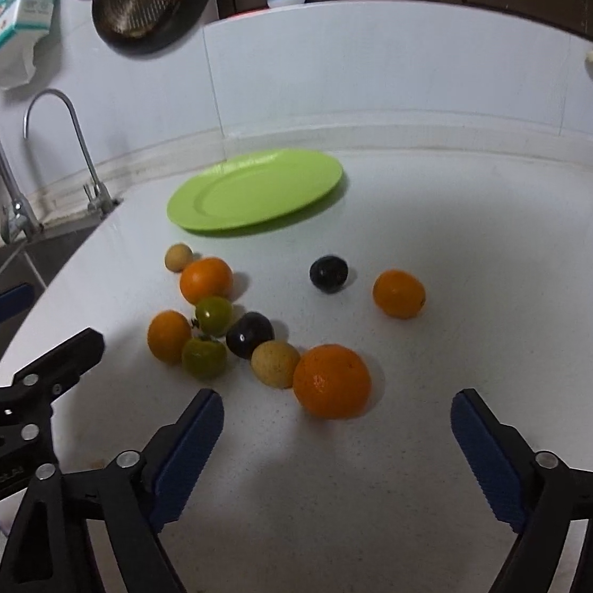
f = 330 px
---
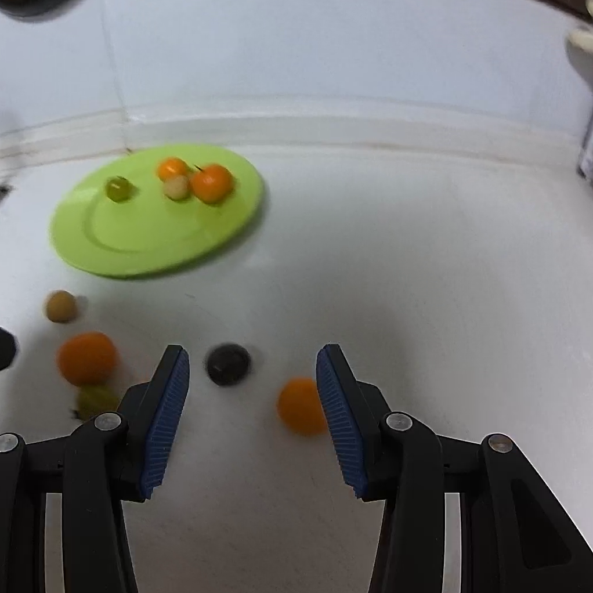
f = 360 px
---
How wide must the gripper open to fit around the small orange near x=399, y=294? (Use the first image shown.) My estimate is 3.6cm.
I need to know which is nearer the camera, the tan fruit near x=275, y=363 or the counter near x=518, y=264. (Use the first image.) Going with the tan fruit.
